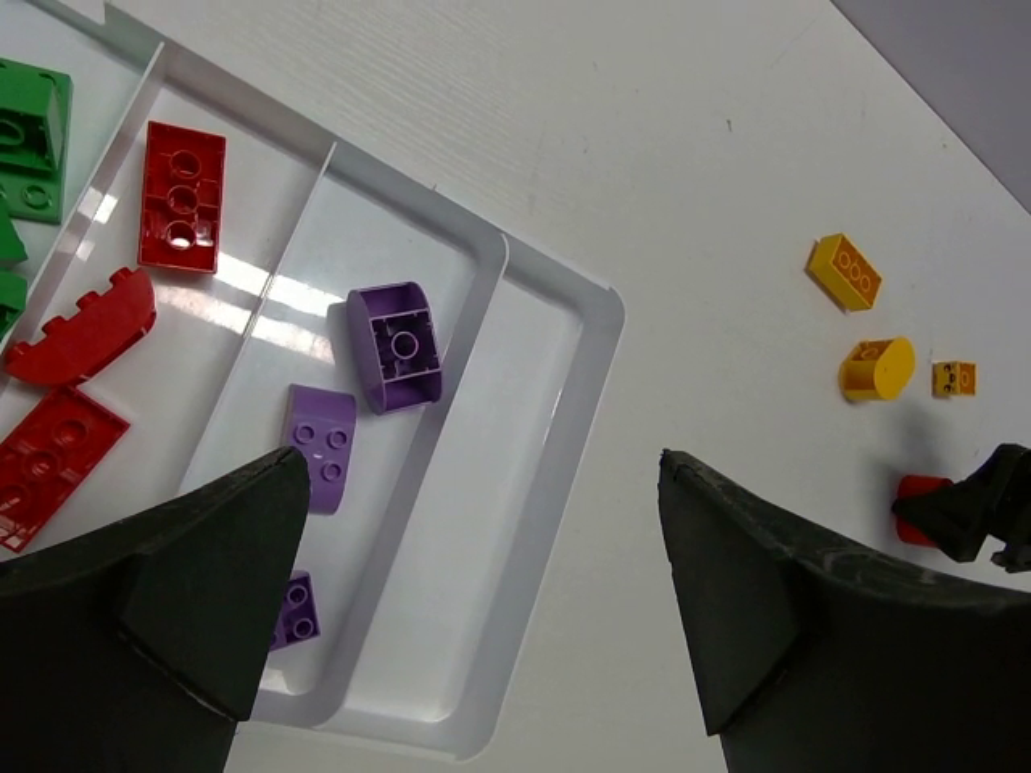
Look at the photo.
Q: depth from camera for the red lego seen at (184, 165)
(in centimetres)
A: 28.4 centimetres.
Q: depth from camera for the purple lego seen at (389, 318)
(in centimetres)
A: 30.2 centimetres.
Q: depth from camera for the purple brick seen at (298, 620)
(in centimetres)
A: 29.9 centimetres.
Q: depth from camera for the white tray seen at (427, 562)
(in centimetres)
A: 35.5 centimetres.
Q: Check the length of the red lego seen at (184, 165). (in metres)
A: 0.063 metres.
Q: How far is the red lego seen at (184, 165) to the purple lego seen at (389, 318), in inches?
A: 4.5 inches.
